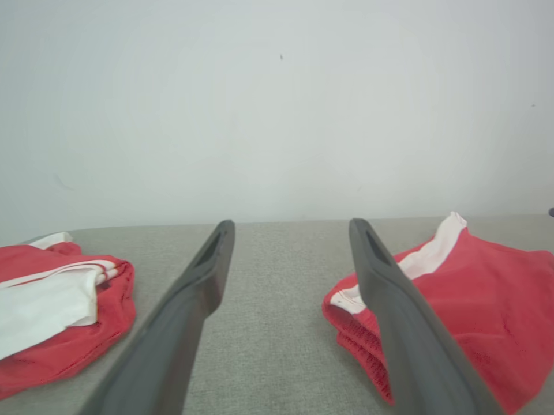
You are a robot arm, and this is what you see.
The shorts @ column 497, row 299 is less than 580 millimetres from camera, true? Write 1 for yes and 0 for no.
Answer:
1
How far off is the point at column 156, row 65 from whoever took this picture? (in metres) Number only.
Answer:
0.477
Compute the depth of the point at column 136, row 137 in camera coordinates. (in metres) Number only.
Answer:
0.515
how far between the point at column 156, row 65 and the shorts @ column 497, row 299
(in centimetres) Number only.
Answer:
56.4
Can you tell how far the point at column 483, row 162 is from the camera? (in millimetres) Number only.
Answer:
614
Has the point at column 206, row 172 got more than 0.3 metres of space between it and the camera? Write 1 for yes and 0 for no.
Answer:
1
